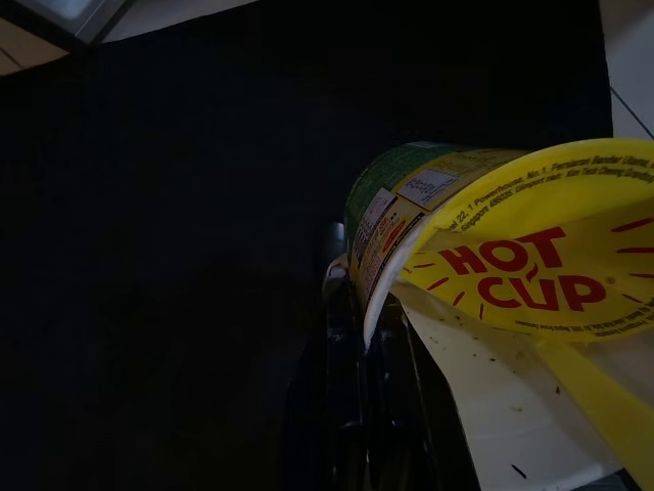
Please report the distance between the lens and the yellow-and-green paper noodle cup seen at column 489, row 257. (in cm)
13.5
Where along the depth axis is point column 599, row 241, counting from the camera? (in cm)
10.8
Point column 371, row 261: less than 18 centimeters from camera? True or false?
true
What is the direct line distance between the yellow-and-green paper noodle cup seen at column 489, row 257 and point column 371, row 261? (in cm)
6.6
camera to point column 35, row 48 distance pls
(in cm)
55.6
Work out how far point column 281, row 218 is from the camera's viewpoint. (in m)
0.609
